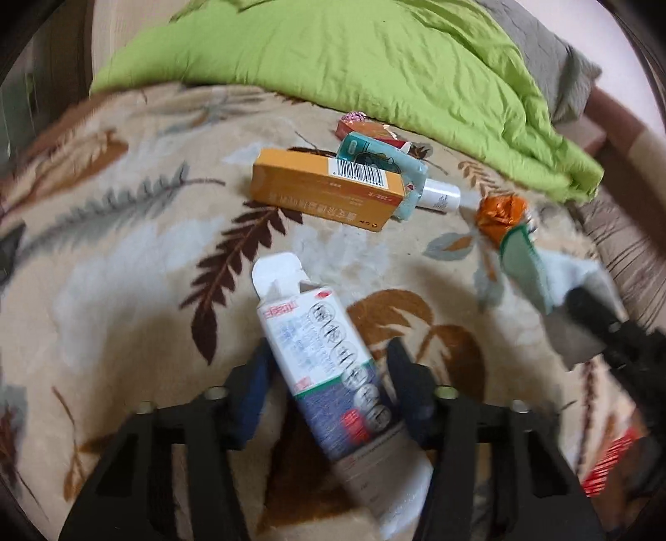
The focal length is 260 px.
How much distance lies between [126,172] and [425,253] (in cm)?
28.9

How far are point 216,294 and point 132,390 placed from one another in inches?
2.84

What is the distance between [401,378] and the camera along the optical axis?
3.52 inches

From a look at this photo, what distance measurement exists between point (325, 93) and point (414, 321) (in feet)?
1.23

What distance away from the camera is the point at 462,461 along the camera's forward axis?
46 mm

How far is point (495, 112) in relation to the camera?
42.6 centimetres

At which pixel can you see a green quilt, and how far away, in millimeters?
(375,63), 335 millimeters

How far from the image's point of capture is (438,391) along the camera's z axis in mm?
77

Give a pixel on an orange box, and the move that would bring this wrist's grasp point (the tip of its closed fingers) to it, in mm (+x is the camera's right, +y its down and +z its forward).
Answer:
[329,189], offset (-1, -94, 36)

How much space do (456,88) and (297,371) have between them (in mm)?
599

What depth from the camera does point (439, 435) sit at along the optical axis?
63 mm

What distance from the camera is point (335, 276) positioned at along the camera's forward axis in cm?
16.4

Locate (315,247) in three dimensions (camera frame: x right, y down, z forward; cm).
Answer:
(-1.1, -2.0, 17.5)

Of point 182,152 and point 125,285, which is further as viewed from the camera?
point 182,152

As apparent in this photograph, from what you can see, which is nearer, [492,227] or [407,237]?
[407,237]

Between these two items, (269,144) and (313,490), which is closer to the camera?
(313,490)

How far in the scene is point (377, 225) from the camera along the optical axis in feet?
0.64

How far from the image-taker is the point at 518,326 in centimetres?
18.2

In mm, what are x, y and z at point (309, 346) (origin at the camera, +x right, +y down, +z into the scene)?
(-9, 27, 97)

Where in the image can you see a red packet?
(366, 131)

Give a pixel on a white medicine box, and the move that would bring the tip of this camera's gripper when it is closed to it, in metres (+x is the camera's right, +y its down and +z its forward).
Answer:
[325,354], offset (-0.002, -0.005, -0.034)

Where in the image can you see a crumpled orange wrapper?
(500, 214)

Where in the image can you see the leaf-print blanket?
(125, 271)
